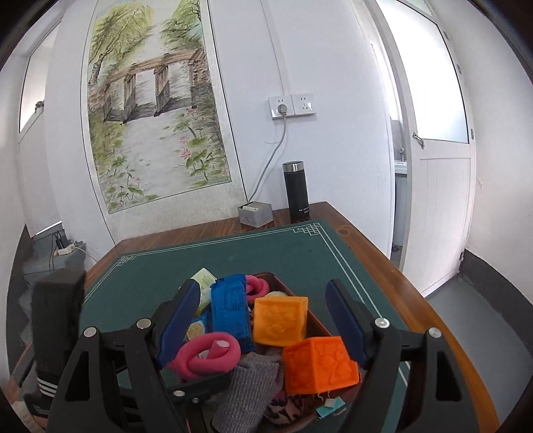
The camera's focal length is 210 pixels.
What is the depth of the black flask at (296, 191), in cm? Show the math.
Physical span: about 6.8 cm
Endpoints: (286, 193), (306, 190)
Apparent span = sqrt((306 - 286)^2 + (193 - 190)^2) = 20 px
Distance = focal length * physical span / apparent span = 210 * 6.8 / 20 = 71.4 cm
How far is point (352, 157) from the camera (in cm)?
74.8
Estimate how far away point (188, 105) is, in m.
0.660
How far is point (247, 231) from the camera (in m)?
0.656
